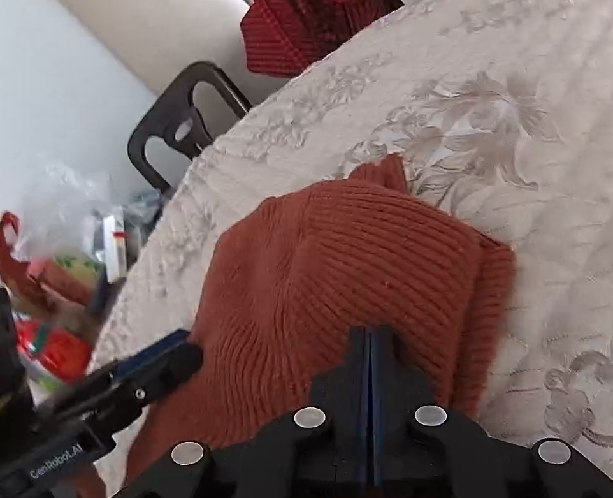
The point at (x=417, y=302) has a depth from the camera of 0.12 metres.
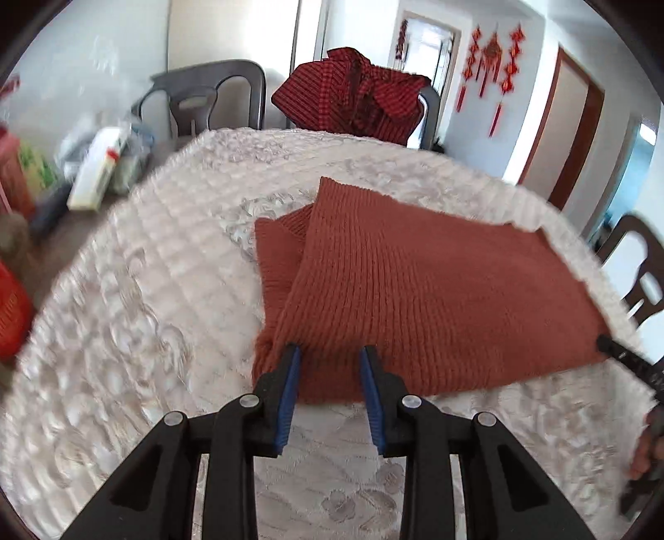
The point at (x=147, y=343) has a depth from the camera of 0.12 metres.
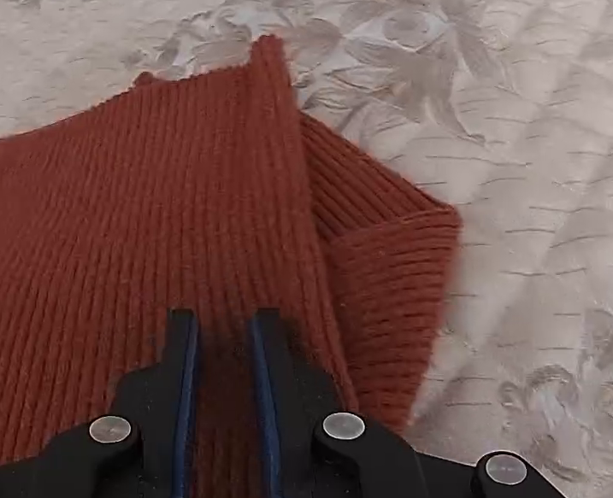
The point at (x=416, y=262) has a depth from the camera of 0.13 metres.
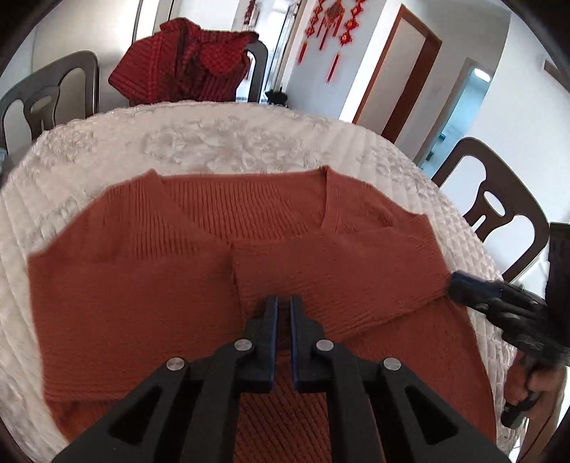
The point at (x=202, y=133) has a depth from the camera of 0.26 metres.
